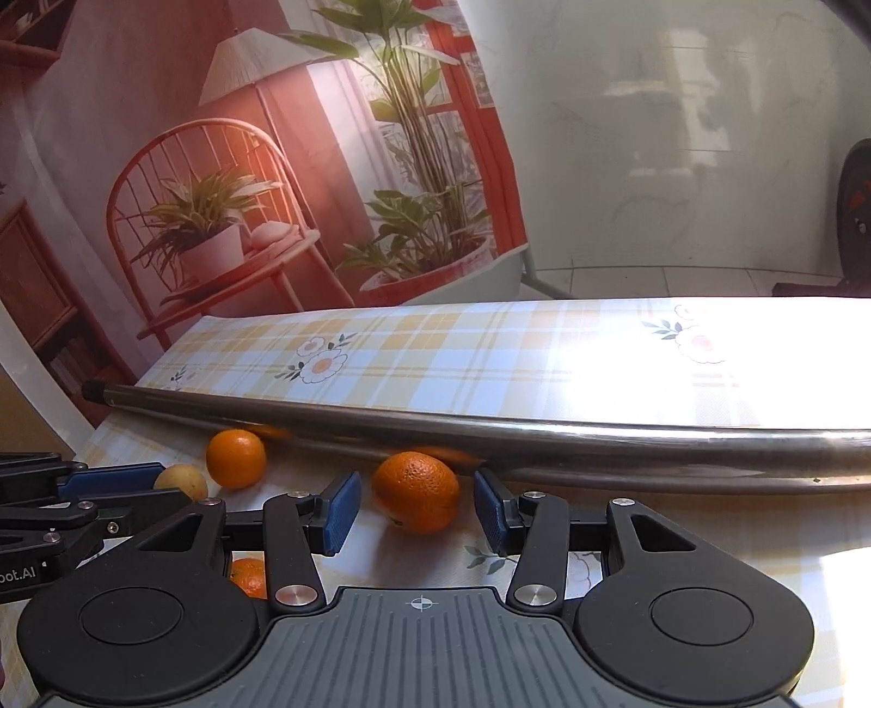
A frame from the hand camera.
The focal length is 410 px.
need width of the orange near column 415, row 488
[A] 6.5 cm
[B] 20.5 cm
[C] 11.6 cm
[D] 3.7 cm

[D] 3.7 cm

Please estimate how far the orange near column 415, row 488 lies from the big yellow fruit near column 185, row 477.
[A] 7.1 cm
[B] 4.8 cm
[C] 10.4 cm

[C] 10.4 cm

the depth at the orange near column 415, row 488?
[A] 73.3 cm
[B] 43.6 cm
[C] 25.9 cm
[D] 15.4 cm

[D] 15.4 cm

